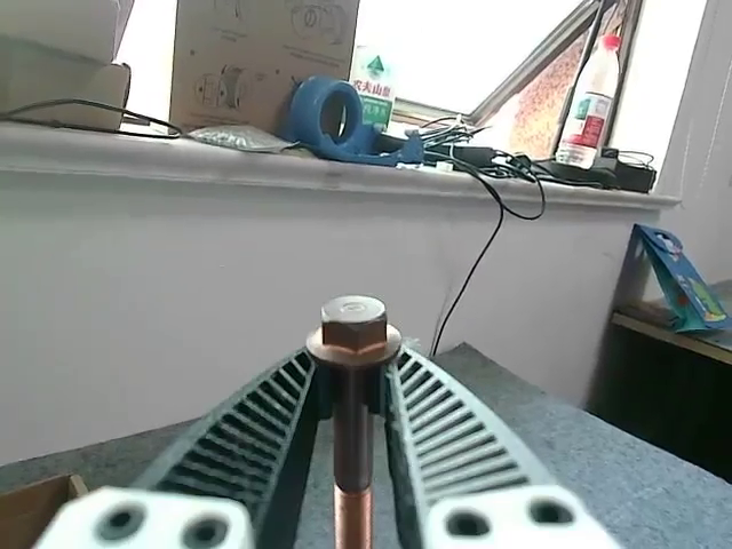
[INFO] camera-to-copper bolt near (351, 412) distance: 11.7 cm
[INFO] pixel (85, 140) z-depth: 34.5 cm
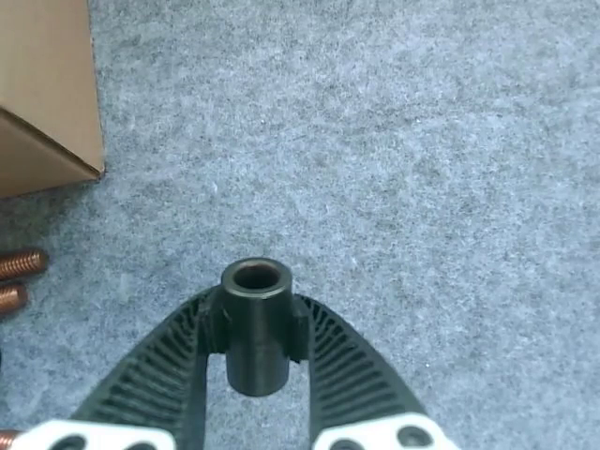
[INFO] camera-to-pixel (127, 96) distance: 19.3 cm
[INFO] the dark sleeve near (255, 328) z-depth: 10.9 cm
